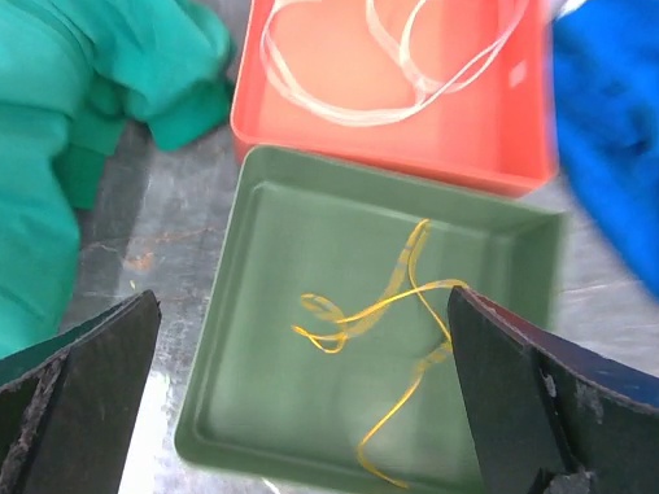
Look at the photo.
Prompt: Depth to the green tray at (x=275, y=213), please. Give it in inches.
Response: 13.7

Prompt: the depth at the spot at pixel (x=174, y=210)? Give it in inches.
Response: 13.4

Prompt: Which has more distance from the camera: the spot at pixel (x=454, y=16) or the spot at pixel (x=532, y=252)?
Response: spot at pixel (x=454, y=16)

Prompt: How far into the scene is the spot at pixel (x=244, y=16), counting from the camera? Give it in inches.
Response: 15.0

Prompt: How far back from the lens is the spot at pixel (x=414, y=291)? Give it in inches.
Response: 13.8

Prompt: Does the spot at pixel (x=97, y=407) or the spot at pixel (x=278, y=7) sit farther from the camera?
Response: spot at pixel (x=278, y=7)

